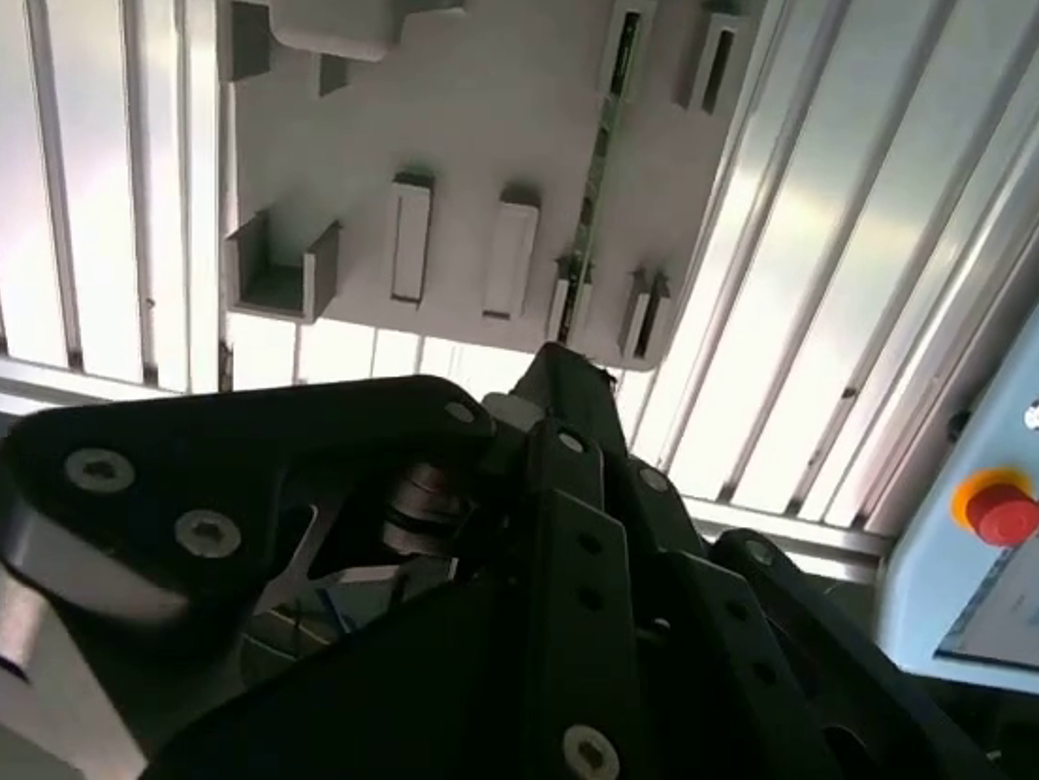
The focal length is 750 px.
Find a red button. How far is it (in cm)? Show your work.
Location: (1002, 513)
Opposite edges: (981, 492), (1027, 538)
Size in pixels = √((1027 - 981)² + (538 - 492)²) = 65 px
Physical size ≈ 3.0 cm
Distance from the camera = focal length · physical size / size in pixels = 750 · 3.0 / 65 = 34.6 cm
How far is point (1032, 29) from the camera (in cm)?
29.1
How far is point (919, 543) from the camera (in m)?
0.378
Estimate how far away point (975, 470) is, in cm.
35.2
